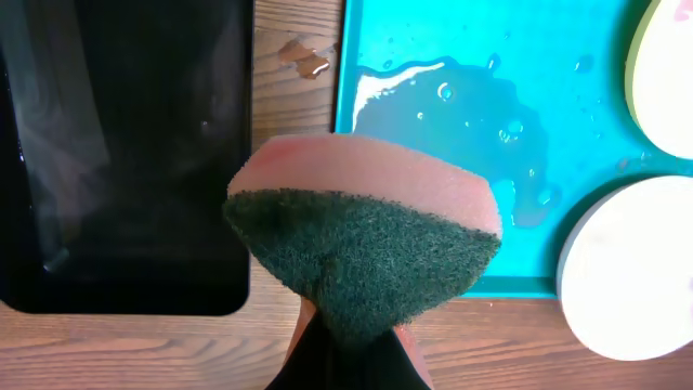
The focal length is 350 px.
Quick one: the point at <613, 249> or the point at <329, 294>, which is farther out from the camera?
point at <613, 249>
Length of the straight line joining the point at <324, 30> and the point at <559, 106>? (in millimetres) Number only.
211
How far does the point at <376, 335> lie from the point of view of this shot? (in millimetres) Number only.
72
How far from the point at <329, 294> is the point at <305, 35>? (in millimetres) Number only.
244
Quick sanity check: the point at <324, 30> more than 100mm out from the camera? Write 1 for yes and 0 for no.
1
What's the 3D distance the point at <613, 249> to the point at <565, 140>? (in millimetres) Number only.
131
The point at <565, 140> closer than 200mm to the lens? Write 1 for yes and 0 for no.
0
